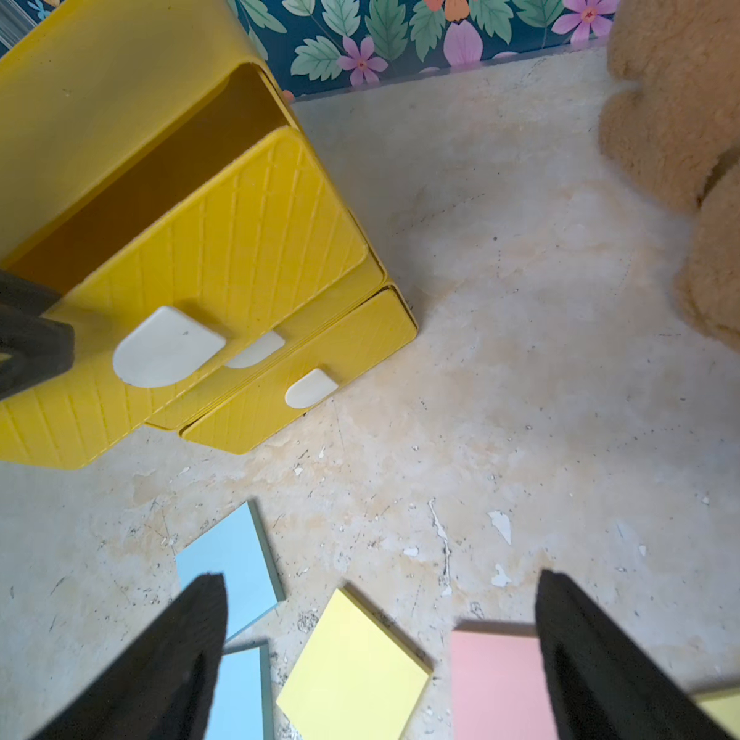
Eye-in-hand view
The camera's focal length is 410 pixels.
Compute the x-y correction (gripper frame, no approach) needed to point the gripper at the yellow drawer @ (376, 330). Right by 0.4 centimetres; down by 2.8 centimetres.
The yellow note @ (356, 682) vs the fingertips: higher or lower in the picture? Lower.
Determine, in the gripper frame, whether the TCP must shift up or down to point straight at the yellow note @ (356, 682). Down.
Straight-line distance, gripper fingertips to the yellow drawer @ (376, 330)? About 21.7 centimetres.
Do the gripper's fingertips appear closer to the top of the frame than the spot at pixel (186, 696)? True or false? True.
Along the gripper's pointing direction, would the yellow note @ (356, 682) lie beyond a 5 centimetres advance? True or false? True.
